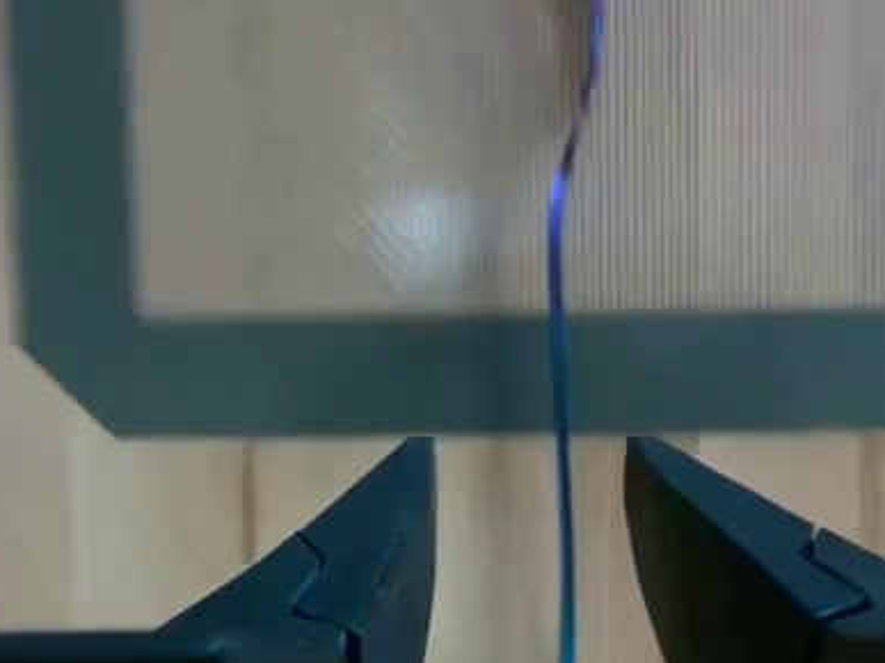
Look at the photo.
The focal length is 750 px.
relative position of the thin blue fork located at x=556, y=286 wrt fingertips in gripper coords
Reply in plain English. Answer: I can touch the thin blue fork located at x=556, y=286 with my fingertips by moving 0.6 centimetres to the right, 1.4 centimetres up and 5.2 centimetres forward.
